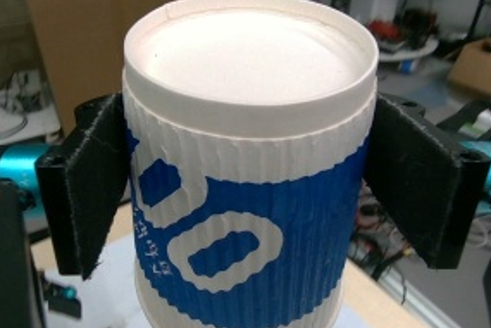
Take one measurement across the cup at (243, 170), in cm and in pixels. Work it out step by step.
Real size: about 5.6 cm
Opposite edges: (131, 170), (362, 170)
Size in pixels = 362 - 131 = 231 px
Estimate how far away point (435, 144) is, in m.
0.076
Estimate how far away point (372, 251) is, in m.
1.324
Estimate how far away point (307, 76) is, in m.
0.079
